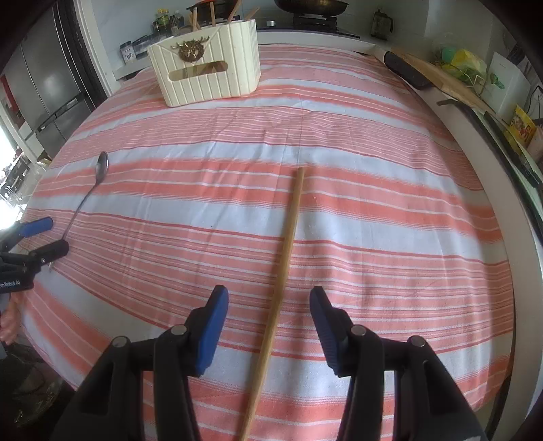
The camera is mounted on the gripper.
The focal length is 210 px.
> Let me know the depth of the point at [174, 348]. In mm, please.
approximately 64 mm
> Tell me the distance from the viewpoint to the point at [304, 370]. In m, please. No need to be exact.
approximately 0.11 m
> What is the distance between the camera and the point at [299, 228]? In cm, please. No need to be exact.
approximately 16 cm
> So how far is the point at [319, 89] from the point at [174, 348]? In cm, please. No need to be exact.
approximately 37 cm
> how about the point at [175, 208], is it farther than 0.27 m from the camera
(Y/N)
N
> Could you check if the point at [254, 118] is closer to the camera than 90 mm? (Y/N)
N
